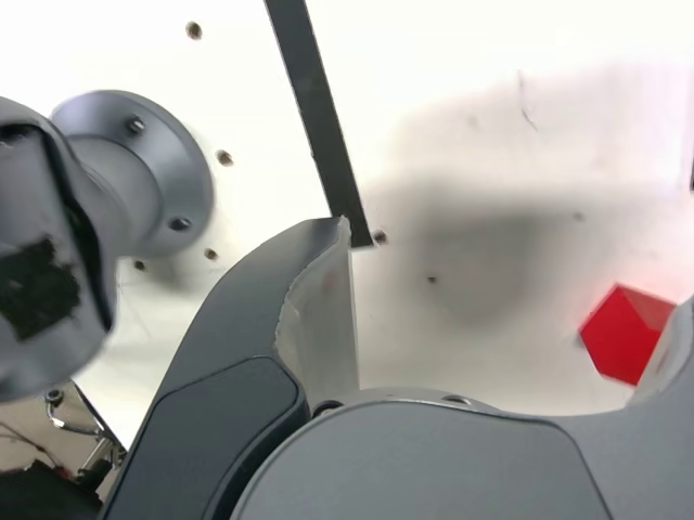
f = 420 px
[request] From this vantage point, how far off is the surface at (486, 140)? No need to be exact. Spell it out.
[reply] Twenty-two centimetres
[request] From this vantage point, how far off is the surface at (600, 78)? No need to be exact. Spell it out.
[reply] Twenty centimetres
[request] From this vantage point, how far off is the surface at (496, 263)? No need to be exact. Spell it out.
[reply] Twenty-six centimetres
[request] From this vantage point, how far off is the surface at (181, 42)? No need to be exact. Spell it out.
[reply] Twenty-two centimetres
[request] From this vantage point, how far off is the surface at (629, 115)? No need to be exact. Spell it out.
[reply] Twenty centimetres
